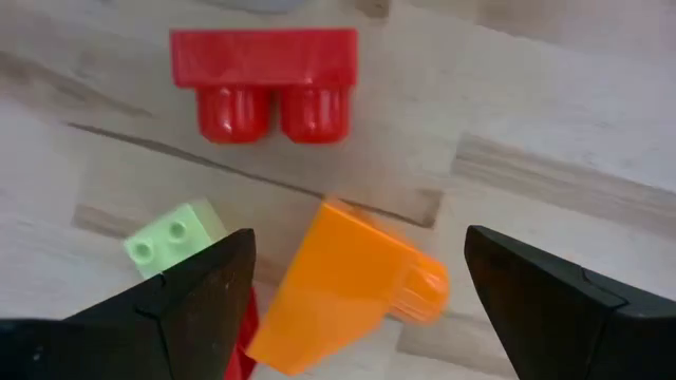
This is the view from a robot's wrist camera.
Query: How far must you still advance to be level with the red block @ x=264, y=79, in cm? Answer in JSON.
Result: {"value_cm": 2.5}
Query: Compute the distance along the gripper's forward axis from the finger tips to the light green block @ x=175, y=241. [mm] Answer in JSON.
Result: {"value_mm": 19}
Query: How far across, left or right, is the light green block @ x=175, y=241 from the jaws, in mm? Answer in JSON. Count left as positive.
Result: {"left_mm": 72}
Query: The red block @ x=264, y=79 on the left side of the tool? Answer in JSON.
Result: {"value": true}
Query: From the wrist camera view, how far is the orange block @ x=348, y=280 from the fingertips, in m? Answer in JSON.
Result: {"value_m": 0.018}
